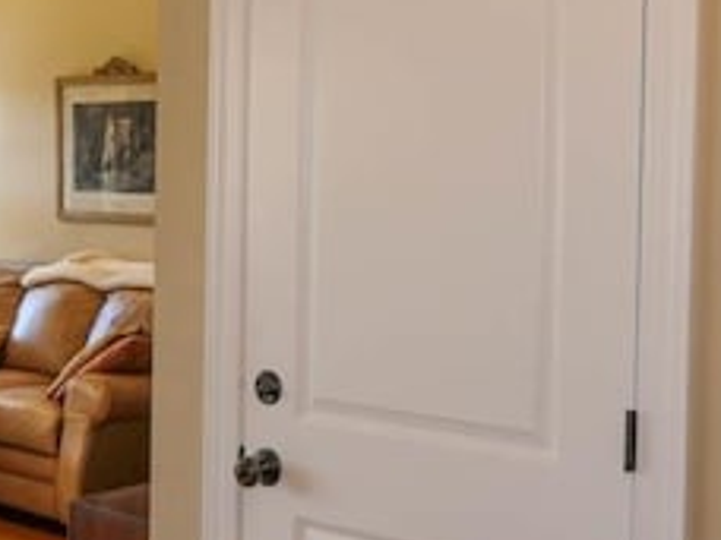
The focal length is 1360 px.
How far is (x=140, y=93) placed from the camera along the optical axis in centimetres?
652

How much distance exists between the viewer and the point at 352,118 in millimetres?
2341

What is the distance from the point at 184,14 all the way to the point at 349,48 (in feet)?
1.38

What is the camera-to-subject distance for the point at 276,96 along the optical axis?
2.45 metres

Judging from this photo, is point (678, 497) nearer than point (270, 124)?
Yes

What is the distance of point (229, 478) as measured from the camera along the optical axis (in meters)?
2.57

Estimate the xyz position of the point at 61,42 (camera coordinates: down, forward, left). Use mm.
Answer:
(-1183, 6978, 1553)

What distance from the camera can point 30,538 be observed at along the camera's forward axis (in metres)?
5.36

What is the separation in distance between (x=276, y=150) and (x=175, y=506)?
0.75 meters

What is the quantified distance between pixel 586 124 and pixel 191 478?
3.58 feet

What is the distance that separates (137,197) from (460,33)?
4.56 metres

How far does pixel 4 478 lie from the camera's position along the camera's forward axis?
5536 mm

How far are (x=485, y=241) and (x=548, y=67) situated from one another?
0.30 metres

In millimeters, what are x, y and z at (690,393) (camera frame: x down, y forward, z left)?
(176, 1973, -474)

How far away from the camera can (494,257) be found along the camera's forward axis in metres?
2.17

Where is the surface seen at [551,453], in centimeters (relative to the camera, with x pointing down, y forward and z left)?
(28, 213, -30)

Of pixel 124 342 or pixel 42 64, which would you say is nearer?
pixel 124 342

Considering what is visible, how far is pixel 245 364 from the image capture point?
8.32 feet

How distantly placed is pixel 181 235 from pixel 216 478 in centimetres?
47

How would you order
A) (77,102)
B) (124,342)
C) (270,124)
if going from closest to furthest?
1. (270,124)
2. (124,342)
3. (77,102)

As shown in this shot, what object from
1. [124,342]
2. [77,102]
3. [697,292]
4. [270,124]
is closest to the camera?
[697,292]

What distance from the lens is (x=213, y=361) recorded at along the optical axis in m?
2.57
